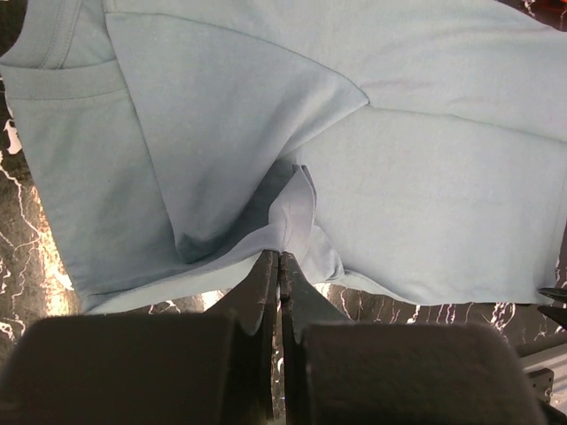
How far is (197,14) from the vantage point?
0.271 meters

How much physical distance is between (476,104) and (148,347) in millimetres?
462

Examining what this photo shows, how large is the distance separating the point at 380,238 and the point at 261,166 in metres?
0.159

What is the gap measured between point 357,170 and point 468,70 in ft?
0.604

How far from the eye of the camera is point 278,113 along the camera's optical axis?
1.006 feet

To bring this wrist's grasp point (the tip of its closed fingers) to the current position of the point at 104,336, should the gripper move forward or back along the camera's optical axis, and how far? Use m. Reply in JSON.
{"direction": "back", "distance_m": 0.116}

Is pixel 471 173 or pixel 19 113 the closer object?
pixel 19 113

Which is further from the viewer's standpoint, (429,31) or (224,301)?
(429,31)

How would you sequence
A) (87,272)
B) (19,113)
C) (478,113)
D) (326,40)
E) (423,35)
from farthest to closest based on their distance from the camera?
1. (478,113)
2. (423,35)
3. (326,40)
4. (87,272)
5. (19,113)

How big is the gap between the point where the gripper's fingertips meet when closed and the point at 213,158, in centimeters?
16.9

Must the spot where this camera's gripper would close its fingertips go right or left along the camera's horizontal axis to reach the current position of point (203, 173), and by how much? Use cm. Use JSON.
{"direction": "left", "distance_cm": 6.7}

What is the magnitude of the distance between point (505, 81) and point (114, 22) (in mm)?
427

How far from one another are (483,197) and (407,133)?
14.9 cm

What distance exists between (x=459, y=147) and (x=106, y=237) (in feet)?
1.258

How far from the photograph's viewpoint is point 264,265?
0.416 feet

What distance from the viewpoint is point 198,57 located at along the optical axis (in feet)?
0.907

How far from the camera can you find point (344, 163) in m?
0.345

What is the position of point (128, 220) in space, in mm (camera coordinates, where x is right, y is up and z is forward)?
(-126, -3, 277)

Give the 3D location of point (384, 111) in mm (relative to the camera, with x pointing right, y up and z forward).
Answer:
(103, 108, 355)

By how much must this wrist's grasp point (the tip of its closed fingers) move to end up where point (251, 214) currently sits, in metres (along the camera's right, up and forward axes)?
(-0.028, 0.020, 0.163)

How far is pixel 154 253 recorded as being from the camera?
28.8cm

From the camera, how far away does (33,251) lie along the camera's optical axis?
0.254 meters

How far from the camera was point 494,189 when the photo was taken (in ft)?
1.446

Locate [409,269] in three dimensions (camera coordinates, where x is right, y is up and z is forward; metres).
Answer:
(0.145, -0.063, 0.401)

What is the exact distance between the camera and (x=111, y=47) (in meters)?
0.252

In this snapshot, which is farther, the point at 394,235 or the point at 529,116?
the point at 529,116

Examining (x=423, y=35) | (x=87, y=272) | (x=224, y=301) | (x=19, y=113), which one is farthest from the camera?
(x=423, y=35)
